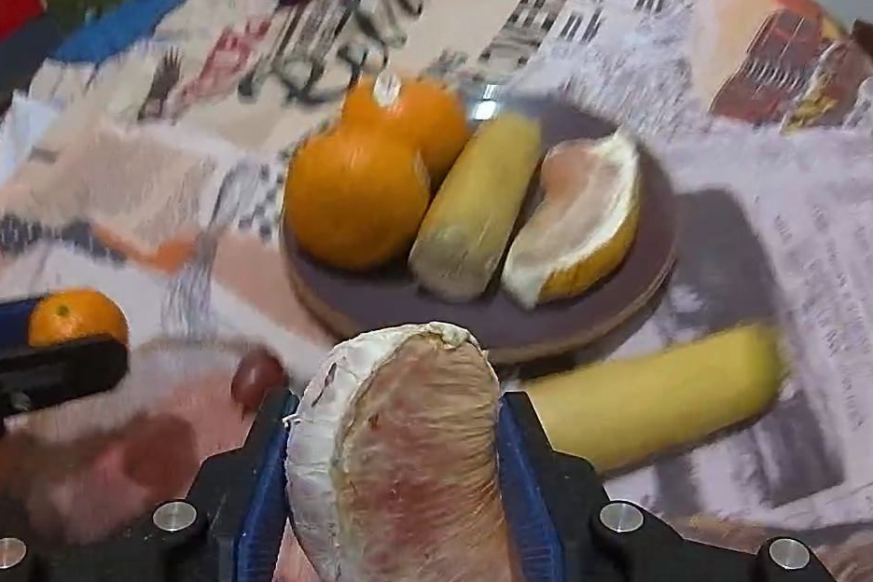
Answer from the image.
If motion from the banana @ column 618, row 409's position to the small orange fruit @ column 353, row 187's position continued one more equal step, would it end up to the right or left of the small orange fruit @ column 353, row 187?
left

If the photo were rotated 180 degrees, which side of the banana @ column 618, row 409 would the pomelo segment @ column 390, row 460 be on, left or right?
right

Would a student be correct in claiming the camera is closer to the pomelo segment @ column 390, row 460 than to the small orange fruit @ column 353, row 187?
yes

